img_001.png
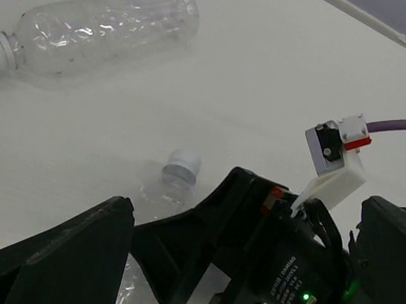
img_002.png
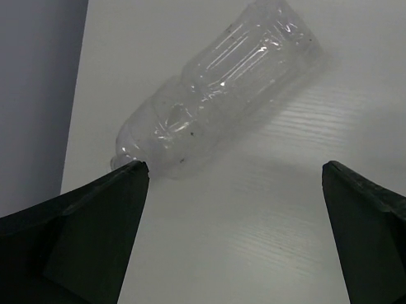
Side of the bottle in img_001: left.
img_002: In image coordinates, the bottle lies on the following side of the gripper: right.
